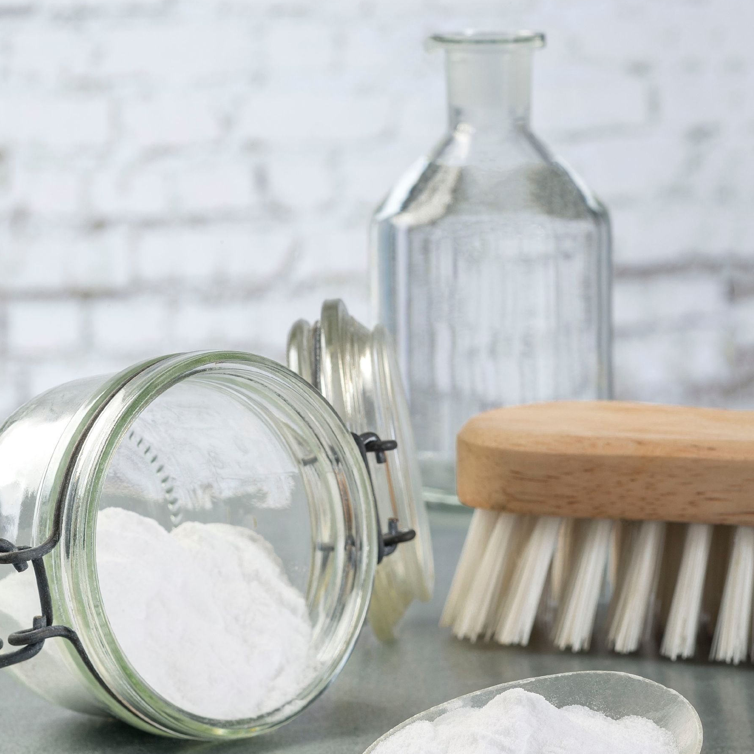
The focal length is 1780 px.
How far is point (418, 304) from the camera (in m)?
0.51
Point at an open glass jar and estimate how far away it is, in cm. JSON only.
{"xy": [171, 487], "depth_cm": 38.6}
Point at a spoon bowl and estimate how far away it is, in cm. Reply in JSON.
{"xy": [558, 696], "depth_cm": 35.7}
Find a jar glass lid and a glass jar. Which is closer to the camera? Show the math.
Jar glass lid: at (382, 413), depth: about 40.4 cm
Glass jar: at (490, 260), depth: about 50.4 cm
Compare the depths: 40.4 < 50.4
Closer: jar glass lid
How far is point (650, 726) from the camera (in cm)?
34.4
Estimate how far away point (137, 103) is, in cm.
68.3
